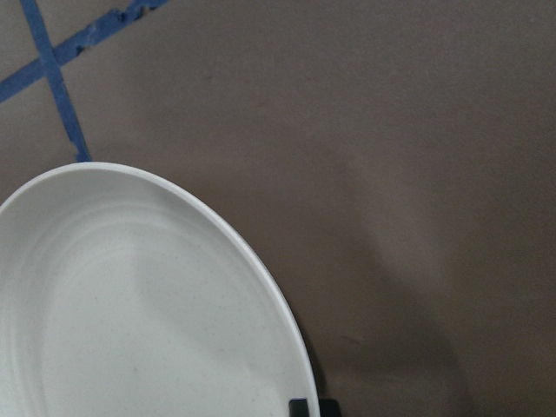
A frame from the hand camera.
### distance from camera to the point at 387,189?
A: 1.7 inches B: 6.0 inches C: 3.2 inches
B

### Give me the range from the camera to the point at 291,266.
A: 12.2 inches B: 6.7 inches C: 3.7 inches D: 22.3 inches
B

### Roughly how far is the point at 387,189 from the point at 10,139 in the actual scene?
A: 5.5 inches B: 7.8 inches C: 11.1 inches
B

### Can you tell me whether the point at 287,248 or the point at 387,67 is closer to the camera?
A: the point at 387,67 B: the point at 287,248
A

